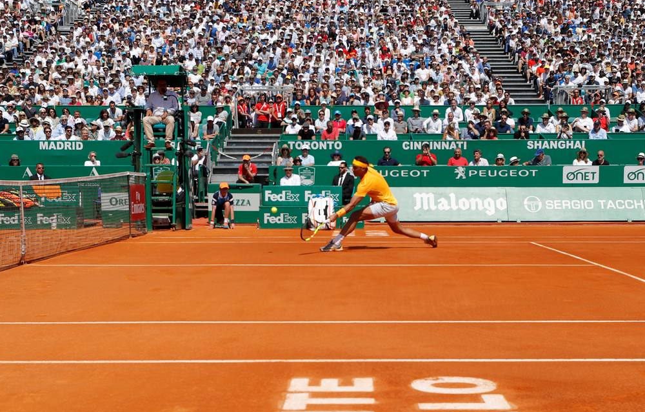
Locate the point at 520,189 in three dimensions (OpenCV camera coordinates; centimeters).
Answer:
(595, -50, 2344)

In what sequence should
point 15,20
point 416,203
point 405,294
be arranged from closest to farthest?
1. point 405,294
2. point 416,203
3. point 15,20

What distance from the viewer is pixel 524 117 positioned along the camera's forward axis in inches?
1025

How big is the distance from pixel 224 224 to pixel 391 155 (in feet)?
20.7

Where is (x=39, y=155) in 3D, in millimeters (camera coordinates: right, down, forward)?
(-9237, -1616, 26382)

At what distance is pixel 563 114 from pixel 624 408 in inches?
838

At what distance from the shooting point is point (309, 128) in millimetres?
26027

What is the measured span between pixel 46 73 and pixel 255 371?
2926cm

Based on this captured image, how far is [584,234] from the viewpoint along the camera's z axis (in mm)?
20132

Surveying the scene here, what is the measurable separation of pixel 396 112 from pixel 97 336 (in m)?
19.6

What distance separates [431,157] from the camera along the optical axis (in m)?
24.4

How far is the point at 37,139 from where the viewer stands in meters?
26.6

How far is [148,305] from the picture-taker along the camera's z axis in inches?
398

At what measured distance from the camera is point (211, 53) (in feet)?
114

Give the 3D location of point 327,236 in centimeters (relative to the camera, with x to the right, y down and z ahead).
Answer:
(14, 76, 1998)

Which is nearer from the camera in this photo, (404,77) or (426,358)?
(426,358)

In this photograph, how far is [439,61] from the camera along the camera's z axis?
32436 millimetres

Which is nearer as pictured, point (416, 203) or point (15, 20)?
point (416, 203)

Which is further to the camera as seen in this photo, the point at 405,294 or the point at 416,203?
the point at 416,203

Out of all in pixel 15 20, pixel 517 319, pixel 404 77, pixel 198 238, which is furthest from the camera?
pixel 15 20

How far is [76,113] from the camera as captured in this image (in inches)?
1101

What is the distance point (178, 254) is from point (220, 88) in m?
15.1

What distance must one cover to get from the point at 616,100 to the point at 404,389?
25192 millimetres
